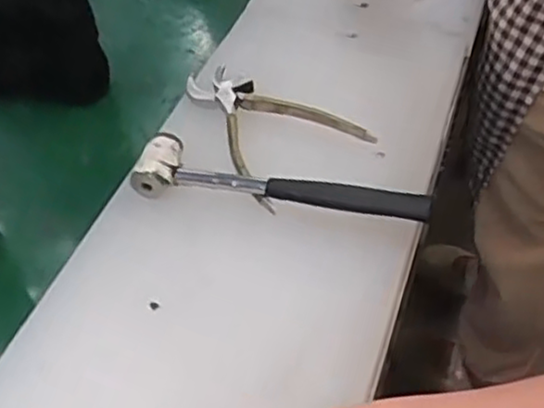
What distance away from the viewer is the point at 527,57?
69.8cm

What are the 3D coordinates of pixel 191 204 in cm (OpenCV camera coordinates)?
(-6.5, 0.0, 57.9)

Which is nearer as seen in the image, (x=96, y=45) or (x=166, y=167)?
(x=166, y=167)

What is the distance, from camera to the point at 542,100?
712 millimetres

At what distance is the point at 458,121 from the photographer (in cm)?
79.7

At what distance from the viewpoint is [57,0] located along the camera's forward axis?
697 mm

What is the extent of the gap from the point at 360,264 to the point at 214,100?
211mm

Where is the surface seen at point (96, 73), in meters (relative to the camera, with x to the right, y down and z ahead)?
(-0.185, -0.137, 0.756)

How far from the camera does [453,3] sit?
0.785m

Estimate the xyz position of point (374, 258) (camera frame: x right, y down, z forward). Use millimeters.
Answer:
(79, 42, 558)

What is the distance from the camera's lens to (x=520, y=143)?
30.69 inches

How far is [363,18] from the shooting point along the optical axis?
2.592 feet

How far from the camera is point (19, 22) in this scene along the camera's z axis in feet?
2.368

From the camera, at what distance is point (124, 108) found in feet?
2.526

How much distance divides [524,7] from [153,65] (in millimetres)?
389

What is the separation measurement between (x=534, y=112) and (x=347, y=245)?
0.293 m

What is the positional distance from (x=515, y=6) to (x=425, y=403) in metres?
0.435

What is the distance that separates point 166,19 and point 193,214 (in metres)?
0.351
